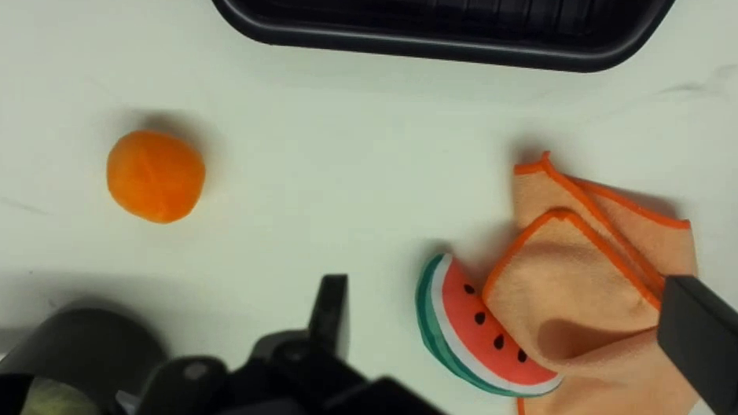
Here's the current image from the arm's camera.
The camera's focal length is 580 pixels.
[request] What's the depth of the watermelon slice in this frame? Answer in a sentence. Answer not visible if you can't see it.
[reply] From the lens, the watermelon slice is about 382 mm away.
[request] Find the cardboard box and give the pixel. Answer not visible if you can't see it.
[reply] not visible
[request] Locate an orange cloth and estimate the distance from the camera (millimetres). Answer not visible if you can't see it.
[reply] (590, 284), 372 mm
